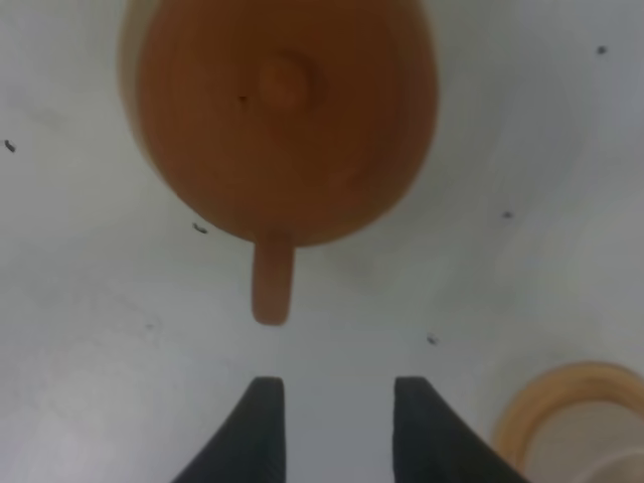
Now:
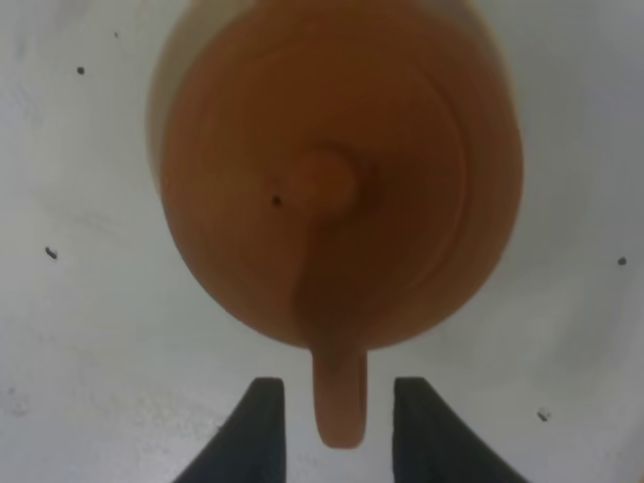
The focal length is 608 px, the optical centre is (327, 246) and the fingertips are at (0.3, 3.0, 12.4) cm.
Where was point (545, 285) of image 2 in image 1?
[445, 224]
